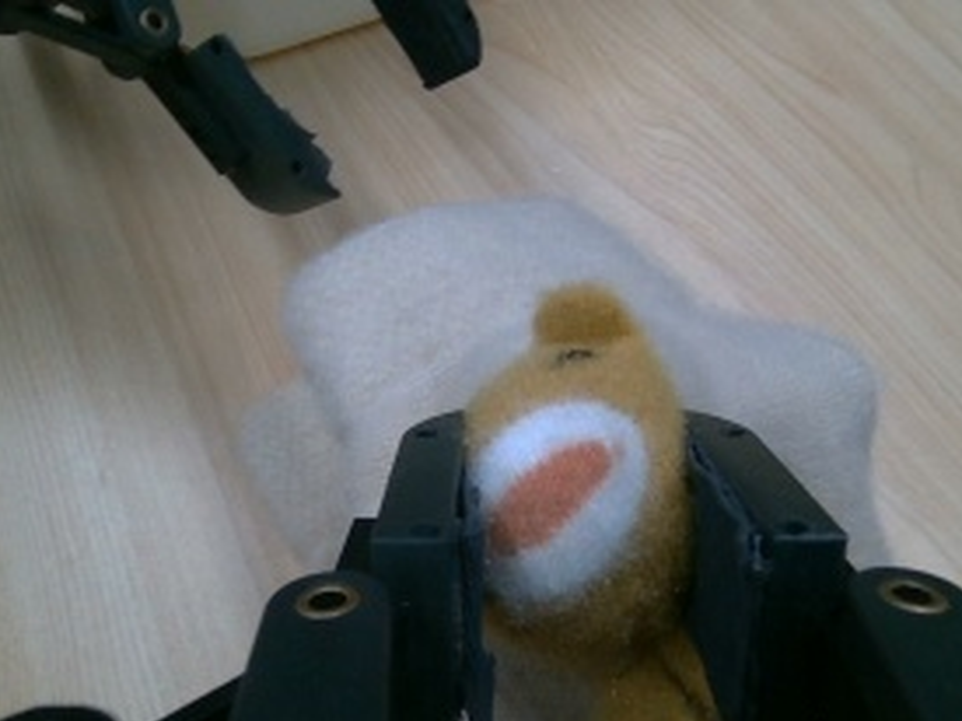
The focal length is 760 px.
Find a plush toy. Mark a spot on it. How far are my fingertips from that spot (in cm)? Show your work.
Where the fingertips would meet: pixel (566, 464), depth: about 11.2 cm
Plush toy: pixel (575, 449), depth: about 7.9 cm
Ahead = object depth - fingertip depth = 7.9 - 11.2 = -3.3 cm
Right of the fingertips: about -0.2 cm
Down from the fingertips: about -0.3 cm
Straight-line distance = sqrt(ahead^2 + right^2 + down^2) = sqrt((-3.3)^2 + (-0.2)^2 + (-0.3)^2) = 3.3 cm
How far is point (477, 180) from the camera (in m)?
0.279
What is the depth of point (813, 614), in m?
0.067
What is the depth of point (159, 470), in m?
0.226
